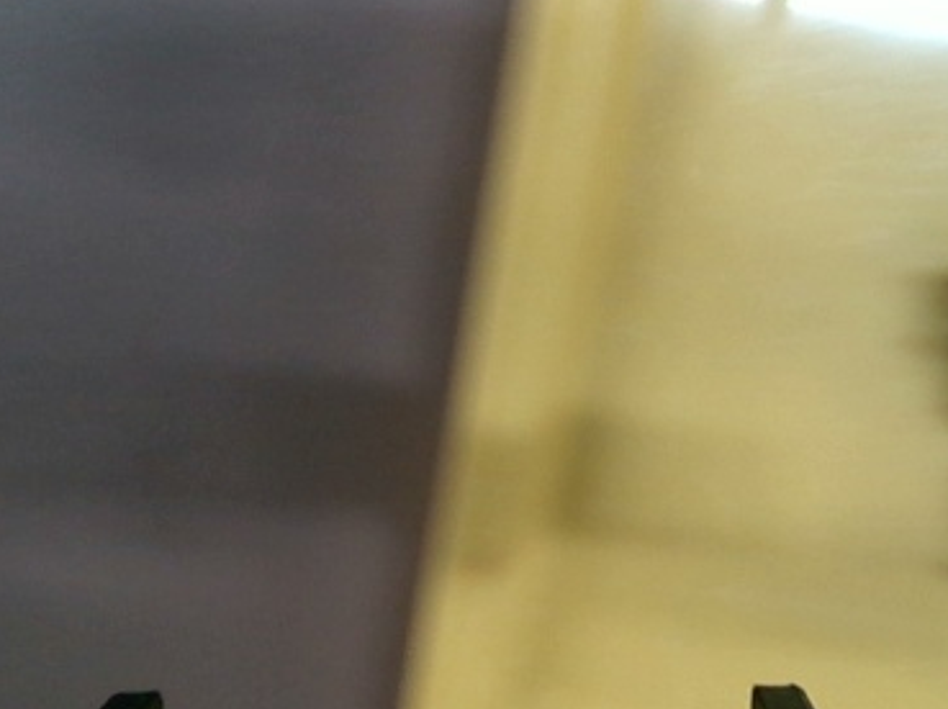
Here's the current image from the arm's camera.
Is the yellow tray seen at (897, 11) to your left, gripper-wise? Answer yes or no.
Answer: no
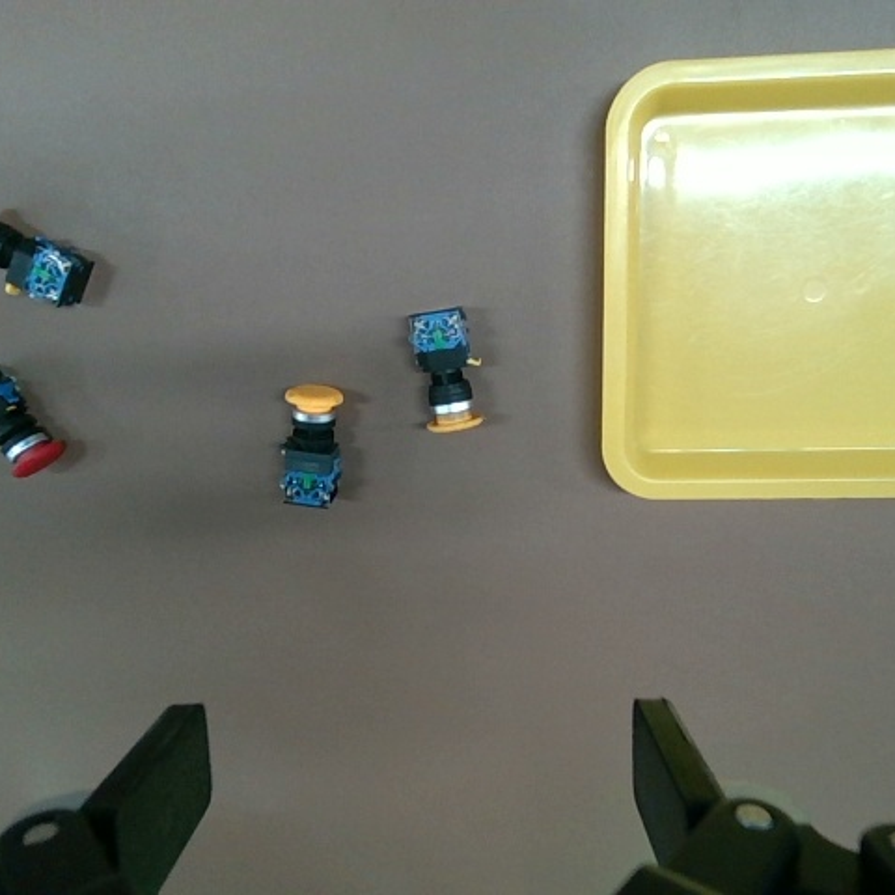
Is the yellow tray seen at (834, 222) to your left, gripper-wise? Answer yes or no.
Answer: no
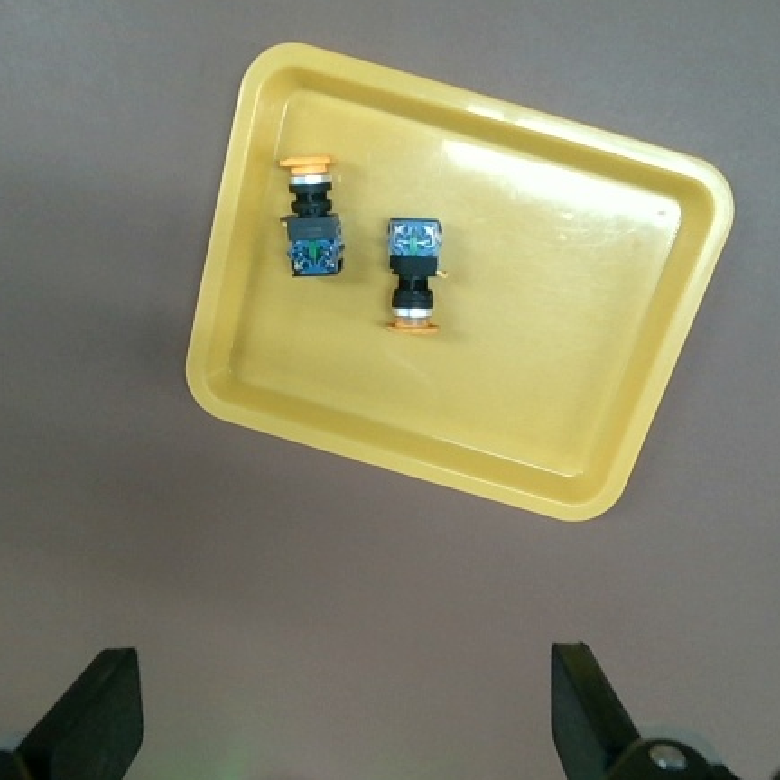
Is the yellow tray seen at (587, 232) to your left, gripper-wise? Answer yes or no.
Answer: no
